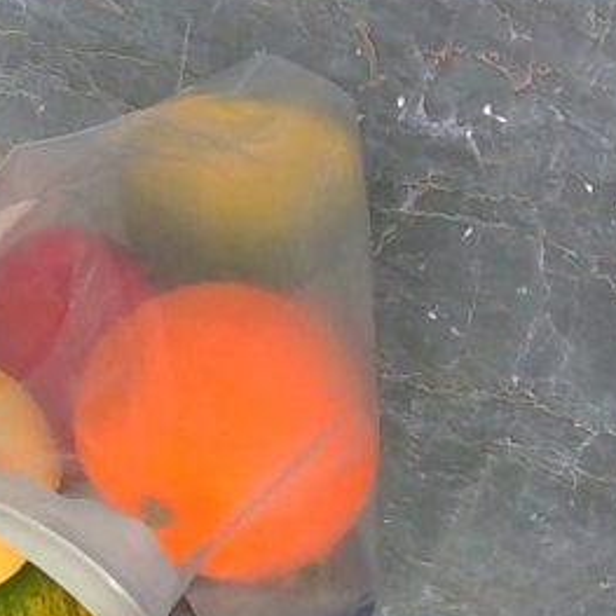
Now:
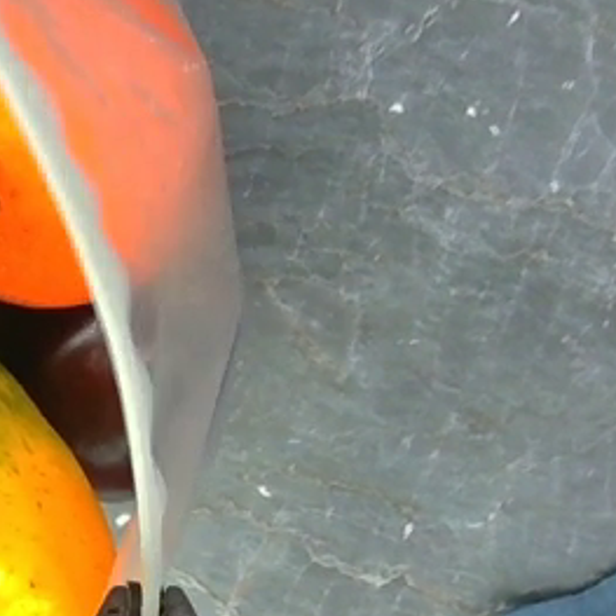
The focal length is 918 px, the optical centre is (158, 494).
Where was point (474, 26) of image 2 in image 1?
[431, 241]
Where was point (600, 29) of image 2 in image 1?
[550, 240]
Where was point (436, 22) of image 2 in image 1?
[395, 239]
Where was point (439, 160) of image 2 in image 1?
[403, 359]
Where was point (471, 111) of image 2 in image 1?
[432, 315]
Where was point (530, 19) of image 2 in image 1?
[483, 234]
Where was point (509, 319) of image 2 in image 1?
[477, 500]
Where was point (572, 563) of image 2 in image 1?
out of view
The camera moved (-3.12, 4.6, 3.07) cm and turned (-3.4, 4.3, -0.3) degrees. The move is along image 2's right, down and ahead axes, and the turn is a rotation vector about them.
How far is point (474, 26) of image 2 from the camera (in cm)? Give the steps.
Same point in image 1: (431, 241)
Lens distortion: small
Corrected for the turn = (431, 241) rotated by (3.4, -4.3, 0.3) degrees = (363, 188)
Disparity in y = 188 - 26 = 162 px
Pixels from centre = 188 - 494 = -306 px
Depth = (focal length * move down - pixels from centre * move ahead) / disparity = (918 * 4.6 - (-306) * 3.07) / 162 = (4222.8 - (-939.42)) / 162 = 5162.22 / 162 = 31.9 cm
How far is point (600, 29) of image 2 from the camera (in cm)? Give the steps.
Same point in image 1: (550, 240)
Lens distortion: too large to triangulate
Estimated depth: about 31.1 cm
